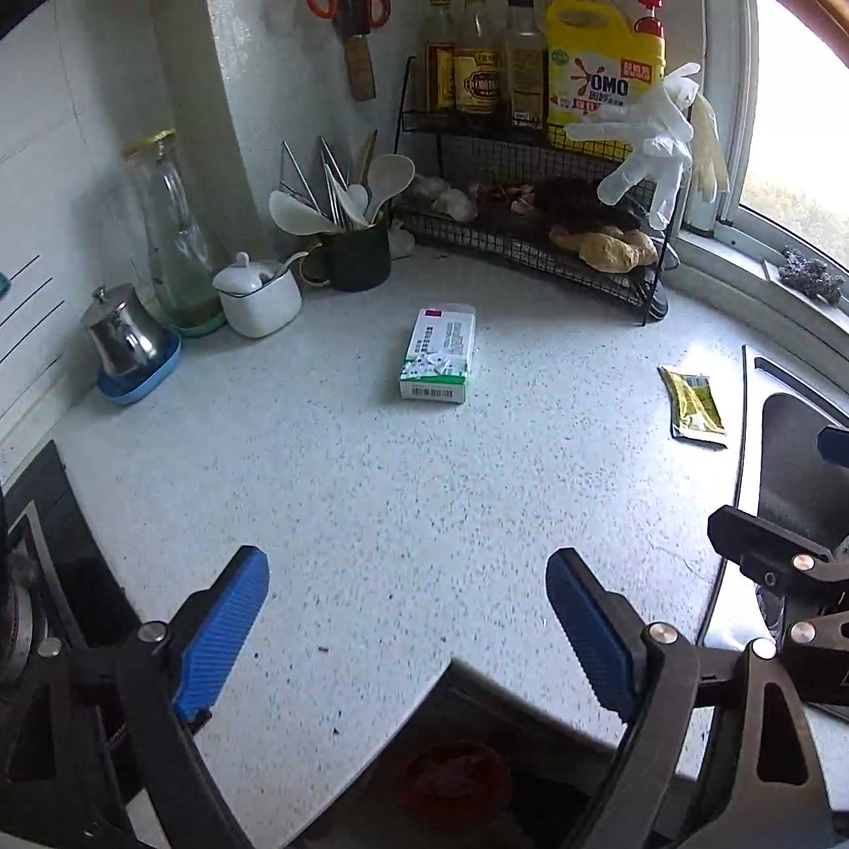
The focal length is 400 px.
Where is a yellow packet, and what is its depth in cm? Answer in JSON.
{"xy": [693, 408], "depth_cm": 31.1}
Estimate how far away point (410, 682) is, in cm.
21.4
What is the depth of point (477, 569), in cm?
25.7
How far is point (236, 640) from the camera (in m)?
0.084
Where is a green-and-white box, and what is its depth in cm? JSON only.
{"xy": [435, 369], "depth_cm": 34.0}
